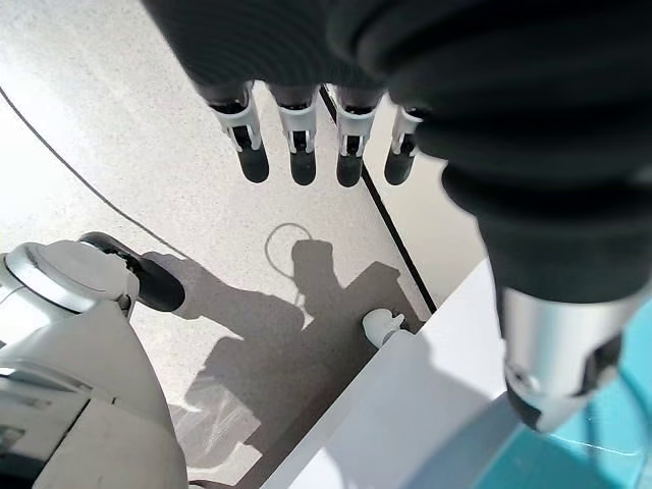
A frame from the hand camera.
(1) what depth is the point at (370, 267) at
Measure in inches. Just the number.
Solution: 32.7
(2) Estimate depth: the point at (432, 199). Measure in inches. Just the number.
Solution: 26.2
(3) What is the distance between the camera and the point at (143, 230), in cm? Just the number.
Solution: 60.2
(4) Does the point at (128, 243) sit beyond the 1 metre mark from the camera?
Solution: no
